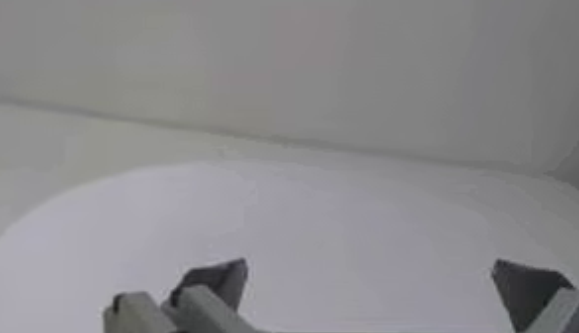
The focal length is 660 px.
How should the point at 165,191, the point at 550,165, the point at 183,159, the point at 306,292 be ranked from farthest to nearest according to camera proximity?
the point at 550,165 > the point at 183,159 > the point at 165,191 > the point at 306,292

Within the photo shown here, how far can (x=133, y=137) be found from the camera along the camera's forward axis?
24.30 inches

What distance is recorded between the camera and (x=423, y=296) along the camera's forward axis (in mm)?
379

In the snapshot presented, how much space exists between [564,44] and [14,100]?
0.543 metres

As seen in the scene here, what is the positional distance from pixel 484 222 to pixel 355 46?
0.228 meters

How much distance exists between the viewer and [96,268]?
13.86 inches

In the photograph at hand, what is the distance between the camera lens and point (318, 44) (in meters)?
0.631

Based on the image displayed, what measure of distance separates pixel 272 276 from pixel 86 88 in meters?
0.364

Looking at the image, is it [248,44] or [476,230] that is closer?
[476,230]

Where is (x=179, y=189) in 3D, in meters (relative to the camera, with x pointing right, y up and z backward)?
(-0.072, -0.014, -0.442)

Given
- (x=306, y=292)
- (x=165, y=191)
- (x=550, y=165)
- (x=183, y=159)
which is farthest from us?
(x=550, y=165)

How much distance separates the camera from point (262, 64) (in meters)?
0.641

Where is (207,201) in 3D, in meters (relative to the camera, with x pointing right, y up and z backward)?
(-0.054, -0.022, -0.447)

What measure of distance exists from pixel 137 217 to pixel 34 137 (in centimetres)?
22.3

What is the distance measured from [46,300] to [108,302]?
3.0cm

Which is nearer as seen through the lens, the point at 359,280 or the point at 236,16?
the point at 359,280

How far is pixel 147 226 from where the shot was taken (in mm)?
405

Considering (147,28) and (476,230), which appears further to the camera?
(147,28)

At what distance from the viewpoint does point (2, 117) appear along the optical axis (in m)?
0.619

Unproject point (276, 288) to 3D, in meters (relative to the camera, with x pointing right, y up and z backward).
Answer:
(-0.006, -0.067, -0.370)

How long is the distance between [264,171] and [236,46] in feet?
0.624

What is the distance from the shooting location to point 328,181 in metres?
0.506

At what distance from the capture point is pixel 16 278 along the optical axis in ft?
1.031
